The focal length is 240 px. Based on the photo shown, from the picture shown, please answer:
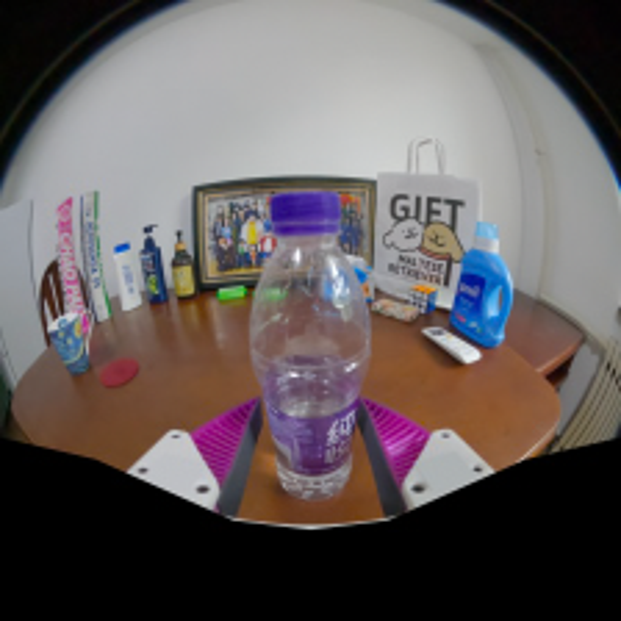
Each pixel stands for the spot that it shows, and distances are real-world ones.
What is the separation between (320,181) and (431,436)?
757 millimetres

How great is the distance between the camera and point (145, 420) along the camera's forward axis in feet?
0.768

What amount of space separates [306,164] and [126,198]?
68.3 centimetres

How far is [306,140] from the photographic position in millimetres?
683

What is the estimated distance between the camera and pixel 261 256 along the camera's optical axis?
728mm

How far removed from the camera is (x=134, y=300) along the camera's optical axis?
59.2 cm

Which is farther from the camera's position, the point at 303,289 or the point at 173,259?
the point at 173,259

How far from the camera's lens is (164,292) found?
0.639 meters

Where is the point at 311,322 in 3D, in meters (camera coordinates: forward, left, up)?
(0.097, 0.000, -0.006)

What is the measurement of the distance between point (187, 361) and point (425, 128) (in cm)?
113.4

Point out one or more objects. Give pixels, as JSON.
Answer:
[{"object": "purple cap", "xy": [306, 209]}]

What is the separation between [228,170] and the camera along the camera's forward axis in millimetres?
678

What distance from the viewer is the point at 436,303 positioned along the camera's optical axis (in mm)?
561

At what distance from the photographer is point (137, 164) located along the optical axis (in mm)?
579

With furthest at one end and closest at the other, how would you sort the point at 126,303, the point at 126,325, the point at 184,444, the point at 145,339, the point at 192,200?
the point at 192,200 → the point at 126,303 → the point at 126,325 → the point at 145,339 → the point at 184,444

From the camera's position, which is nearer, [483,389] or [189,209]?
[483,389]

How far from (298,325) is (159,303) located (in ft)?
2.302

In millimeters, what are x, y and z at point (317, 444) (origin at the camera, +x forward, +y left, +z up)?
(117, -3, -74)
